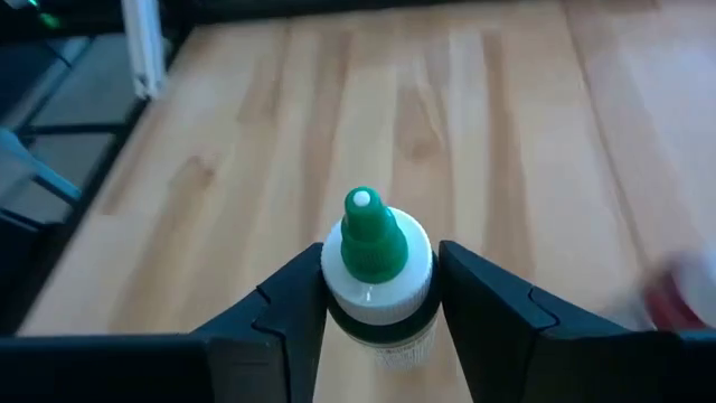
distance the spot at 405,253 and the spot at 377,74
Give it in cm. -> 25.6 cm
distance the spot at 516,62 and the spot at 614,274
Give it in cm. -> 18.2 cm
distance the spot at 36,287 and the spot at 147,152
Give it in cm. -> 12.4 cm
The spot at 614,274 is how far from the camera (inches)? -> 7.6 in
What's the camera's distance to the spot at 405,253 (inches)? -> 3.4 in
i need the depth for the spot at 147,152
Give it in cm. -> 30.6 cm
